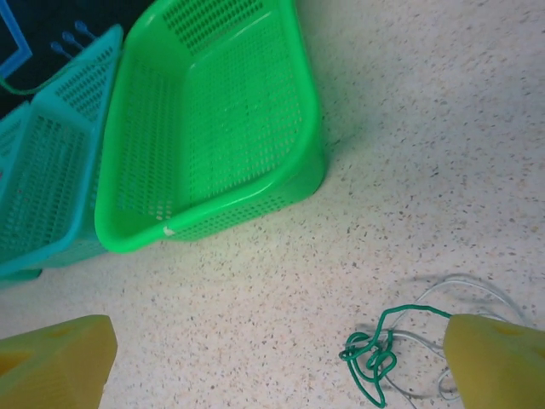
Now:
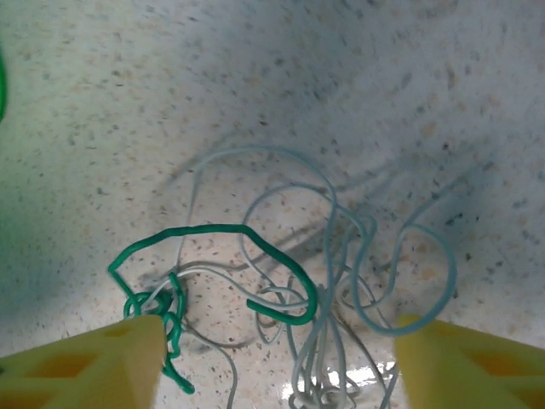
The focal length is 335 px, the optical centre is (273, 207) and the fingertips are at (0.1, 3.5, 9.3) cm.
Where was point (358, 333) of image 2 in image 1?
out of view
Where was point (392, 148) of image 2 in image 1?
out of view
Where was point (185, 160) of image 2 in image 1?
[427, 274]
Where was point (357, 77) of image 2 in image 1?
out of view
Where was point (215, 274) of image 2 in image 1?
[422, 344]
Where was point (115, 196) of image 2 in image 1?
[364, 272]
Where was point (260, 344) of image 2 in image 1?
[433, 401]
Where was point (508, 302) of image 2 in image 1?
out of view
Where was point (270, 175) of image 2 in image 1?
[483, 305]
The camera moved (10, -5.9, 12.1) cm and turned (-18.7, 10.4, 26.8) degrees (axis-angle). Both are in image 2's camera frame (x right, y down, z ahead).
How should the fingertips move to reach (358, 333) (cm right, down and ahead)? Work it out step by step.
In image 1: out of view, so can't triangulate
Depth by eye ≈ 12.5 cm
Right of the camera = (x − centre x) × depth / focal length = (358 − 273) × 12.5 / 335 = 3.2 cm
Down from the camera = (y − centre y) × depth / focal length = (333 − 207) × 12.5 / 335 = 4.7 cm
From the fingertips = (right, down, depth) − fingertips = (3.2, 4.7, 12.5) − (0.1, 3.5, 9.3) = (3.1, 1.2, 3.2) cm
Would closing now pinch that exact spot? no
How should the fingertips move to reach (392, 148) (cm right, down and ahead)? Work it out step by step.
In image 1: out of view, so can't triangulate
Depth by eye ≈ 10.9 cm
Right of the camera = (x − centre x) × depth / focal length = (392 − 273) × 10.9 / 335 = 3.9 cm
Down from the camera = (y − centre y) × depth / focal length = (148 − 207) × 10.9 / 335 = -1.9 cm
From the fingertips = (right, down, depth) − fingertips = (3.9, -1.9, 10.9) − (0.1, 3.5, 9.3) = (3.8, -5.4, 1.6) cm
Would closing now pinch that exact spot? no
